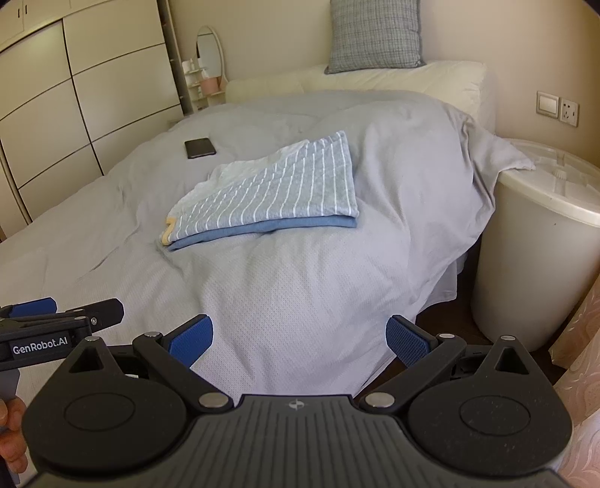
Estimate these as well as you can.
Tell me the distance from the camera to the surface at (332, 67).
0.918 m
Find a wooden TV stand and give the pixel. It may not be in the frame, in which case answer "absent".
absent
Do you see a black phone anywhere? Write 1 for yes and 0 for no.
1
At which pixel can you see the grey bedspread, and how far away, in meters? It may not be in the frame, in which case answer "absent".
(300, 285), 0.321 m
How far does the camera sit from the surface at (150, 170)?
0.694 m
